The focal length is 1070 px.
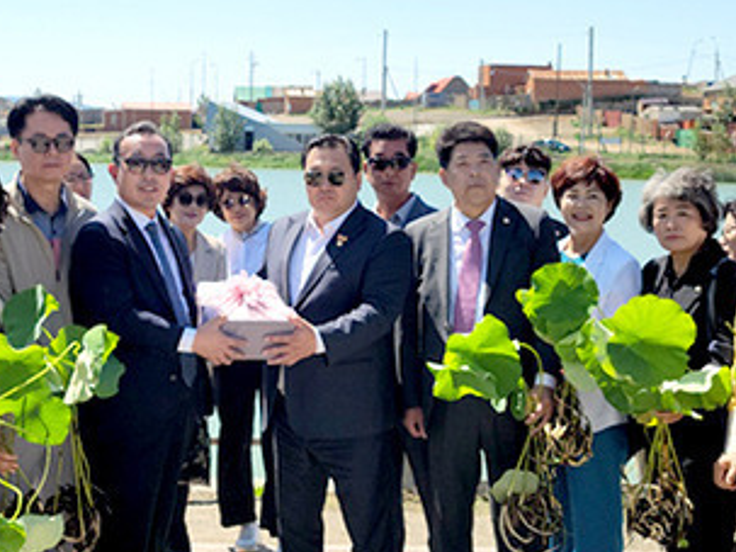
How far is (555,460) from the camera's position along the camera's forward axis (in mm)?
3004

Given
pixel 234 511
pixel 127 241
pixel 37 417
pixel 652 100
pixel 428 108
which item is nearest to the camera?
pixel 37 417

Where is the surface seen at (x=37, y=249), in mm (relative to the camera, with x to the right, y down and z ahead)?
(-1039, -85, 3267)

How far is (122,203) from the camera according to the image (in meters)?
3.29

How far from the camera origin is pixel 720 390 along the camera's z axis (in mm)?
2571

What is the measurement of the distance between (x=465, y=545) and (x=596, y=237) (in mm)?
1148

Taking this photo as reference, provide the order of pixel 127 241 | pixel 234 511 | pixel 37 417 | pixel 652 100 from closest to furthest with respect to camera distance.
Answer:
pixel 37 417 < pixel 127 241 < pixel 234 511 < pixel 652 100

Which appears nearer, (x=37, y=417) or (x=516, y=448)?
(x=37, y=417)

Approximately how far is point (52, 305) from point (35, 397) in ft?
1.12

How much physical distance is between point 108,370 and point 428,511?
154 centimetres

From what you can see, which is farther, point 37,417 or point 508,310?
point 508,310

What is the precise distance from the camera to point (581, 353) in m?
2.61

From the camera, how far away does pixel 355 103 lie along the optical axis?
4953cm

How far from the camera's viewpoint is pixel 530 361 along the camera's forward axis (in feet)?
11.7

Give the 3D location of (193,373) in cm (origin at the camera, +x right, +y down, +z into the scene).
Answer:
(-55, 31, 331)

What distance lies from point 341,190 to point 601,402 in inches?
42.6

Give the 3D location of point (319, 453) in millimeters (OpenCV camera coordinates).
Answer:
(-162, 584, 3512)

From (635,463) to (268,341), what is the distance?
1137mm

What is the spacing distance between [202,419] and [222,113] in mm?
39806

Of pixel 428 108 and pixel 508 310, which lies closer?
pixel 508 310

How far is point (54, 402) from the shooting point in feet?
7.38

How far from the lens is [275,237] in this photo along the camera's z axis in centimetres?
376

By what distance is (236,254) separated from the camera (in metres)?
5.34
